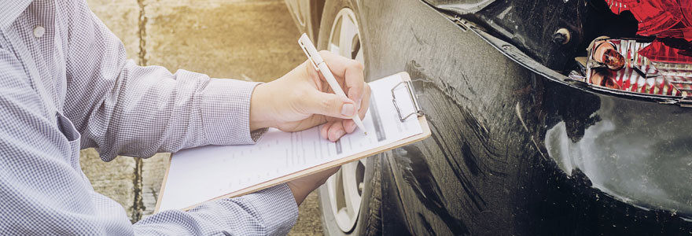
Along the camera's viewing axis, the white pen at pixel [325, 72] is 928 millimetres out.
Of the spot at pixel [28, 166] and the clipboard, the camera is farther from the clipboard.
Along the camera's viewing axis, the spot at pixel [531, 31] is 829 millimetres out.
The distance from the camera to the shirt cuff at pixel [228, 112] is 969 millimetres.
The white paper form has a depth from the camera of 942 millimetres.
The z-distance from the camera to the spot at pixel [480, 56] is 831 millimetres.
The spot at pixel [418, 5] appears at a camera distance of 944 millimetres.
